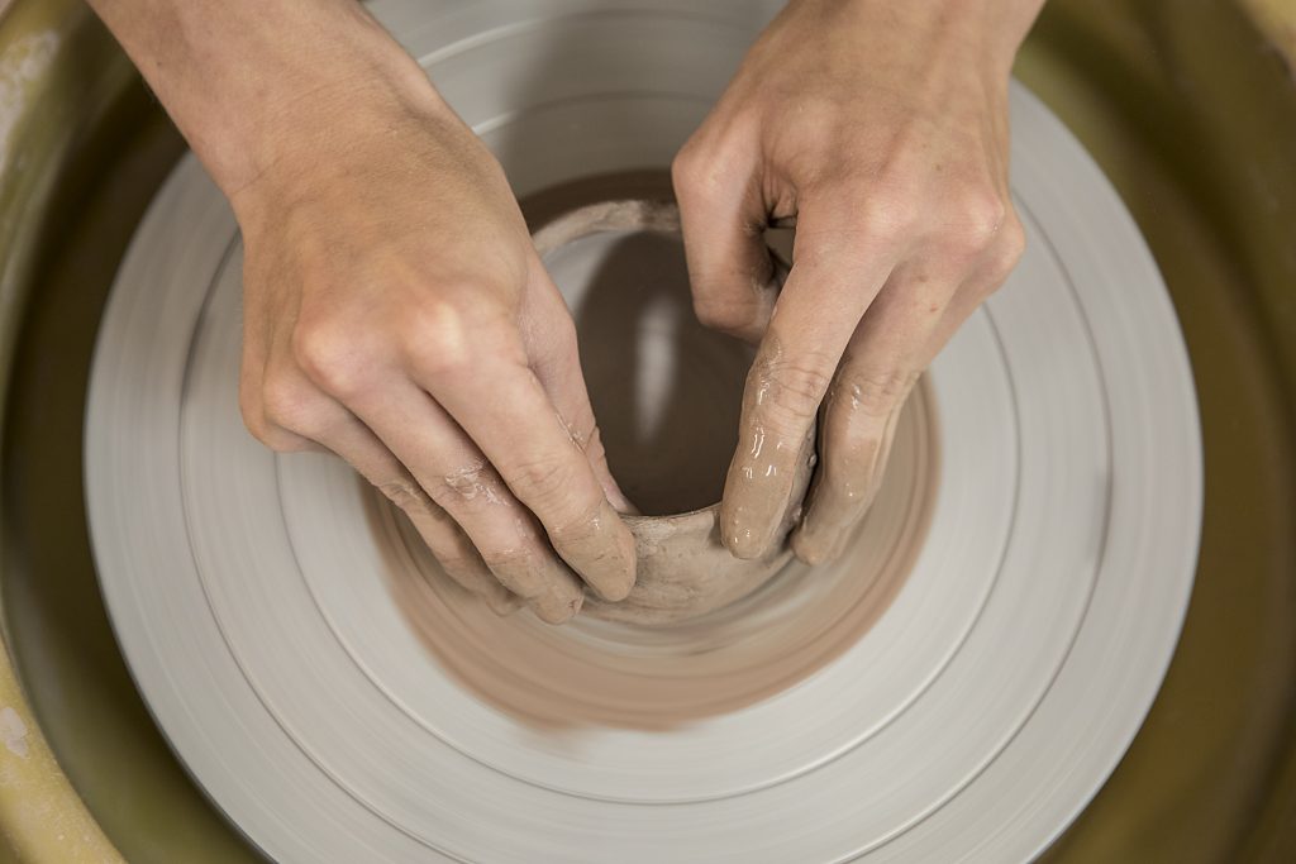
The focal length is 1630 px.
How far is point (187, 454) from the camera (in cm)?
41.3
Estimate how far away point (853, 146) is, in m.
0.35
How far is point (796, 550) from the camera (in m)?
0.39
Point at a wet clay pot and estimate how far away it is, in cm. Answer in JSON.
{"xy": [684, 444], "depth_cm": 40.9}
